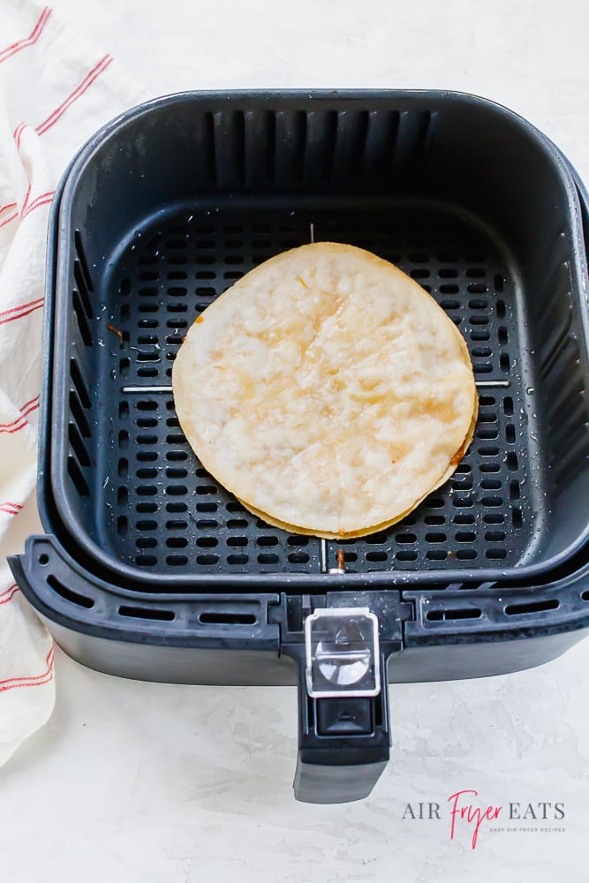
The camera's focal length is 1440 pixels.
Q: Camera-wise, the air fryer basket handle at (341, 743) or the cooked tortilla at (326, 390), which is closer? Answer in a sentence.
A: The air fryer basket handle is closer to the camera.
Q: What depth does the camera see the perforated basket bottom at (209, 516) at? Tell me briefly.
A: Depth: 70 centimetres.
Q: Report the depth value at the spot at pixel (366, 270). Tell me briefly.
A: Estimated at 74 centimetres.
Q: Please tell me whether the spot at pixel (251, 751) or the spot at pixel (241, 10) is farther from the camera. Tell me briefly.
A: The spot at pixel (241, 10).
